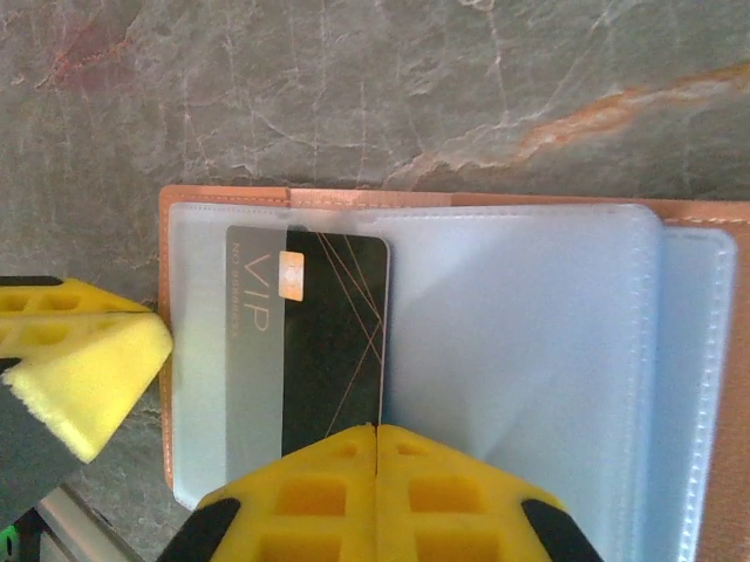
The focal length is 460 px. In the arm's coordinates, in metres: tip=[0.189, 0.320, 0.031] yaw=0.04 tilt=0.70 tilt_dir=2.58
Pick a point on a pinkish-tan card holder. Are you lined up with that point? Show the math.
Pinkish-tan card holder: pixel (703, 212)
Going straight down, the gripper lands at: (418, 425)
Error right in the picture ≈ 0.052 m
Error up in the picture ≈ 0.047 m
Picture right, in the arm's axes = (cos(yaw), sin(yaw)) = (cos(0.04), sin(0.04)) = (0.999, 0.040)
Picture up, in the arm's axes = (-sin(yaw), cos(yaw)) = (-0.040, 0.999)
Move = error right · picture right + error up · picture up = 0.052 · (0.999, 0.040) + 0.047 · (-0.040, 0.999) = (0.050, 0.049) m
Goal = tip + move = (0.189, 0.320) + (0.050, 0.049) = (0.239, 0.369) m
Length of the move = √(0.050² + 0.049²) = 0.070 m
Lined up (within 0.02 m)? 0.070 ≥ 0.02, so no
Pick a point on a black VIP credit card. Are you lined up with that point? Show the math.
Black VIP credit card: pixel (336, 328)
Going straight down, the gripper lands at: (418, 425)
Error right in the picture ≈ -0.014 m
Error up in the picture ≈ 0.024 m
Picture right, in the arm's axes = (cos(yaw), sin(yaw)) = (cos(0.04), sin(0.04)) = (0.999, 0.040)
Picture up, in the arm's axes = (-sin(yaw), cos(yaw)) = (-0.040, 0.999)
Move = error right · picture right + error up · picture up = -0.014 · (0.999, 0.040) + 0.024 · (-0.040, 0.999) = (-0.015, 0.023) m
Goal = tip + move = (0.189, 0.320) + (-0.015, 0.023) = (0.174, 0.343) m
Length of the move = √((-0.015)² + 0.023²) = 0.027 m
Lined up (within 0.02 m)? 0.027 ≥ 0.02, so no
